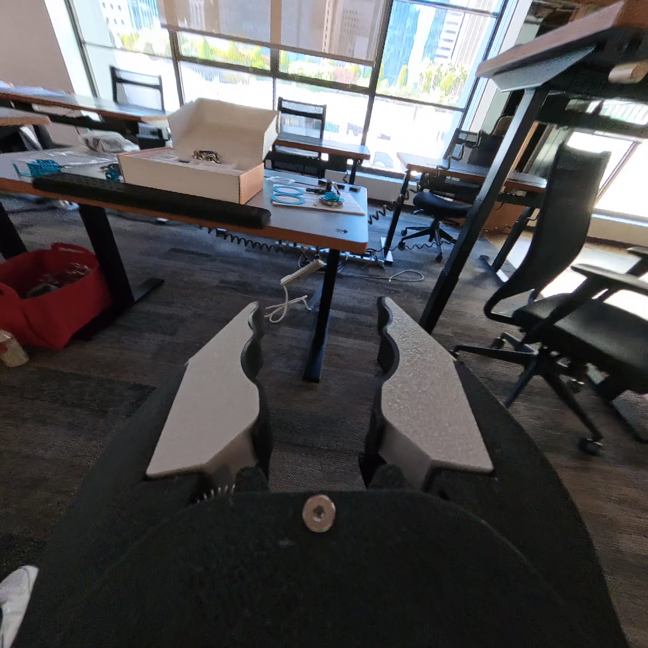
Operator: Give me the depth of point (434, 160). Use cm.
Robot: Roughly 221.6 centimetres
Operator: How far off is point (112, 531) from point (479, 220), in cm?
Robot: Roughly 115.6 centimetres
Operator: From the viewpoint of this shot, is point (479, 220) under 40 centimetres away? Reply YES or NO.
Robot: NO
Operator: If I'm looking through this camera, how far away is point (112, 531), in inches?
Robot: Roughly 2.0 inches
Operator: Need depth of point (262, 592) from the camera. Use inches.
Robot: Roughly 1.6 inches
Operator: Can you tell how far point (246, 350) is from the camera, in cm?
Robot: Roughly 9.8 centimetres
